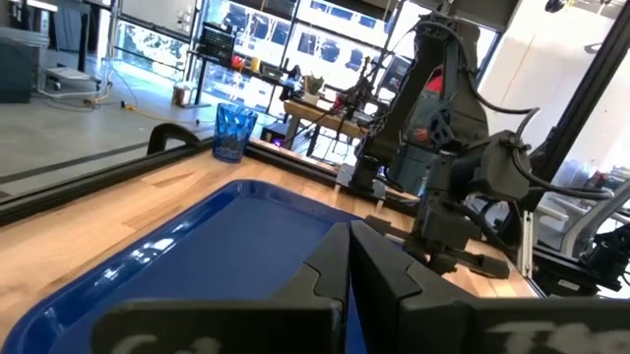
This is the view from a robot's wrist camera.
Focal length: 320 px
I can touch the tray at (230,249) with my fingertips by moving 0.125 m to the left, 0.170 m down and 0.262 m forward.
